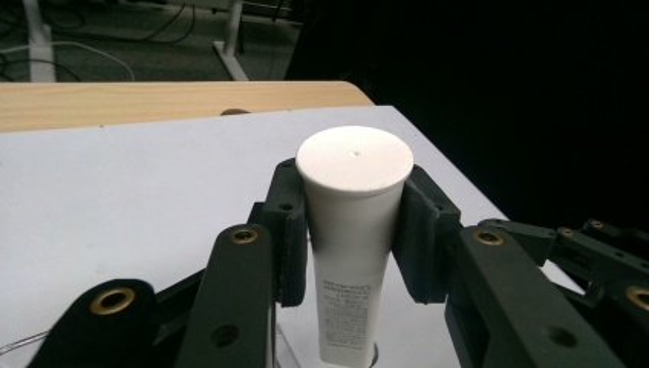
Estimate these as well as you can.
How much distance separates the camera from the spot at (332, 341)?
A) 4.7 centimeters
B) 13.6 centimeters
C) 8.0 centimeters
B) 13.6 centimeters
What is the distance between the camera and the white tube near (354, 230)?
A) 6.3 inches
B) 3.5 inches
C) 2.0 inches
B) 3.5 inches
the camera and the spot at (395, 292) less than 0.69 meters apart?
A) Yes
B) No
A) Yes
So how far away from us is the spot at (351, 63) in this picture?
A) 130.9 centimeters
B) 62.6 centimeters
A) 130.9 centimeters
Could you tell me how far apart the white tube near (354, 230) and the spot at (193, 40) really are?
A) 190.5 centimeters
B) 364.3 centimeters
A) 190.5 centimeters
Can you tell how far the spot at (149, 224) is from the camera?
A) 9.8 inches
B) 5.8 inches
A) 9.8 inches
